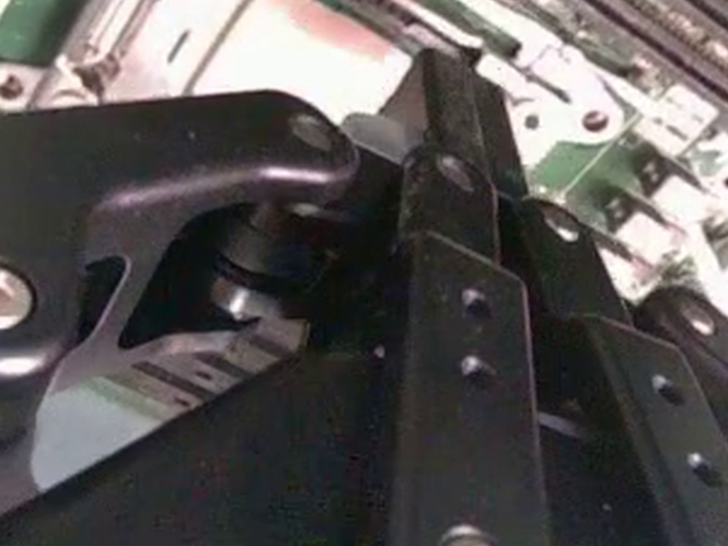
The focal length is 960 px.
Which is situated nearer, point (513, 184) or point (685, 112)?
point (513, 184)

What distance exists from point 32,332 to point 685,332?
7.6cm

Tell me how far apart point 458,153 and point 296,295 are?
1.33 inches

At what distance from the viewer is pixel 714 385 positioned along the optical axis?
10.8 cm

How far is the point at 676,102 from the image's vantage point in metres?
0.18

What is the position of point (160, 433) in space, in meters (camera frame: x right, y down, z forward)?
(-0.015, 0.012, 0.075)

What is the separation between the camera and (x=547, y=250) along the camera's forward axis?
0.12 m

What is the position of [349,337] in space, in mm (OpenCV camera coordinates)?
(-2, 7, 103)

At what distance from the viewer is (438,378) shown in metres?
0.08

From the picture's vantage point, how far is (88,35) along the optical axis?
0.17 m

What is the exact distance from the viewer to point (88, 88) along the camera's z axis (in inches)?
6.74

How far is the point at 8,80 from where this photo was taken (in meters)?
0.18

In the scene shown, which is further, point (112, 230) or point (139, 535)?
point (112, 230)

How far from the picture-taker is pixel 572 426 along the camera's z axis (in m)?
0.09

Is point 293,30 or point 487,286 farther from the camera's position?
point 293,30

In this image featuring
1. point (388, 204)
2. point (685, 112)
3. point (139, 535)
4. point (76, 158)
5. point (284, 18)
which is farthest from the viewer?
point (685, 112)

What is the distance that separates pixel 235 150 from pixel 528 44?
0.09 meters

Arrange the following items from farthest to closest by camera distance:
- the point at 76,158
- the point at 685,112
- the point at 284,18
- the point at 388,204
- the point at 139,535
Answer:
the point at 685,112 → the point at 284,18 → the point at 388,204 → the point at 76,158 → the point at 139,535

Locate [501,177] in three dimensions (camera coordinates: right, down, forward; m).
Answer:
(0.019, -0.014, 0.134)

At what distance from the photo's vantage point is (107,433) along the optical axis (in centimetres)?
22.2

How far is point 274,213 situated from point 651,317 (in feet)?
0.15

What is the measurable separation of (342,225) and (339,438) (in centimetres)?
3.7

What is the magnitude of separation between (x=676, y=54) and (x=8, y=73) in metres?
0.12
